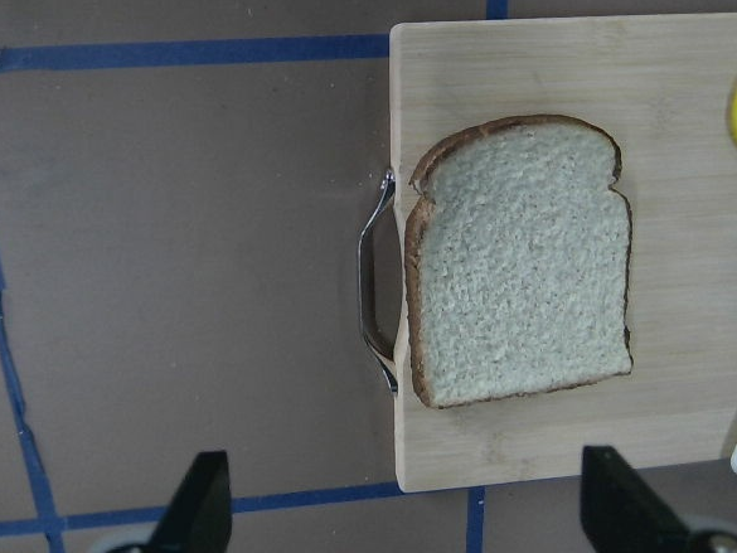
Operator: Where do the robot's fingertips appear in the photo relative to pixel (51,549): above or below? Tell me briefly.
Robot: In the photo, the robot's fingertips are above pixel (51,549).
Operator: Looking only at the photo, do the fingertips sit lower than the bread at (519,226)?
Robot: Yes.
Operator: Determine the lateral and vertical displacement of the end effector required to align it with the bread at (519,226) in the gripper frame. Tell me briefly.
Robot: The gripper should go 61 mm right and 57 mm up.
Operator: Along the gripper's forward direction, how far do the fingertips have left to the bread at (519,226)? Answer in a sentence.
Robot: Moving straight along its axis, the tool tip reaches the level of the bread at (519,226) after 112 mm.
